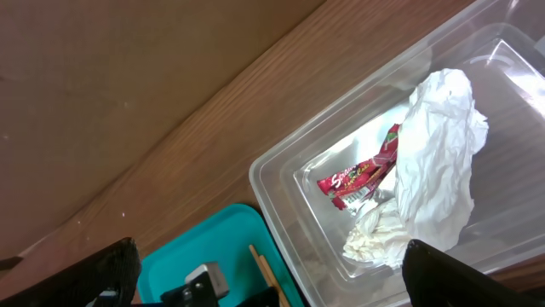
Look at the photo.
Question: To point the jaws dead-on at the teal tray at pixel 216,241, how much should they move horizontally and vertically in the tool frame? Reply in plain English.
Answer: The in-plane displacement from the gripper axis to the teal tray at pixel 216,241 amounts to 90 mm left and 252 mm down.

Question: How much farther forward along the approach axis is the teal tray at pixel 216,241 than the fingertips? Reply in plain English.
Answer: The forward offset of the teal tray at pixel 216,241 from the gripper's fingertips along the approach axis is 281 mm.

